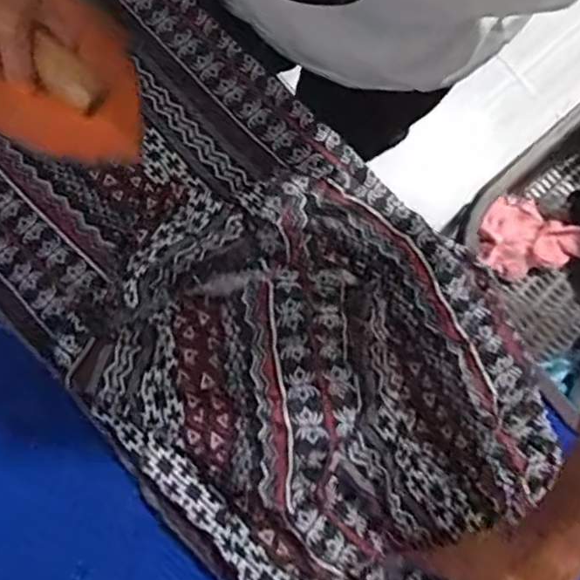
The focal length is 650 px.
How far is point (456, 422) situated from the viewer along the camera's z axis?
554mm

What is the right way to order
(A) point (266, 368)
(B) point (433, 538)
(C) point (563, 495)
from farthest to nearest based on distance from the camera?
(B) point (433, 538)
(A) point (266, 368)
(C) point (563, 495)

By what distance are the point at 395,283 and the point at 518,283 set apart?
0.426 m

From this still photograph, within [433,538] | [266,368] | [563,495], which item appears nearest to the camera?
[563,495]

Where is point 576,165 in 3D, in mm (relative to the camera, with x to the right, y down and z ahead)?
(395, -180, 930)

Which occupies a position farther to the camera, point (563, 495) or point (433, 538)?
point (433, 538)

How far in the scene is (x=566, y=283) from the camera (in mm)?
914

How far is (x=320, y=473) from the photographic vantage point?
0.515m

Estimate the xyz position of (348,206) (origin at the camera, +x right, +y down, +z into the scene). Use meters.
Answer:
(0.046, -0.071, 0.539)

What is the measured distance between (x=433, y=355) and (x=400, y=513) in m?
0.116

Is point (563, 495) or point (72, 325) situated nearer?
point (563, 495)

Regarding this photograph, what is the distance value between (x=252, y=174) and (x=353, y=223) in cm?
9.4

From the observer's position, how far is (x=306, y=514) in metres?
0.535

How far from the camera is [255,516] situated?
550 mm

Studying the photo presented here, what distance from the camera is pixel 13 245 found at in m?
0.527

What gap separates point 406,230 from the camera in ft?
1.780

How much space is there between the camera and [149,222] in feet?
1.741

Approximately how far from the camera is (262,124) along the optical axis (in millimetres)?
553

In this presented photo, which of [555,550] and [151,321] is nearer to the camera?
[555,550]

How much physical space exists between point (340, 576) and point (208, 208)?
11.21 inches

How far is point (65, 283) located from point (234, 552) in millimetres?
240

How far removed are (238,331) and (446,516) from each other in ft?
0.671

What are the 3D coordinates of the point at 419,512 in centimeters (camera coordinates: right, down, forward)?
(9.1, 15.4, 54.1)
